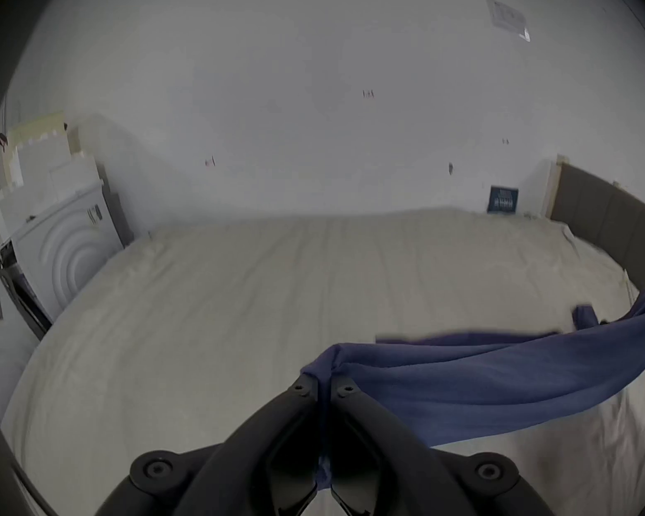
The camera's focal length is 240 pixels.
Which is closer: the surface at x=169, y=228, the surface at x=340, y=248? Should be the surface at x=340, y=248.
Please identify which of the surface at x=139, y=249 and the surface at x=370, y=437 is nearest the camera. The surface at x=370, y=437, by the look of it.
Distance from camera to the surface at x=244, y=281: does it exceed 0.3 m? yes
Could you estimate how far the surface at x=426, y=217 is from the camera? 0.818 m.
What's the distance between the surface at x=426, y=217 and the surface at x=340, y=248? The distance is about 0.403 m.
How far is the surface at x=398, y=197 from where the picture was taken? Maybe 0.907 m.
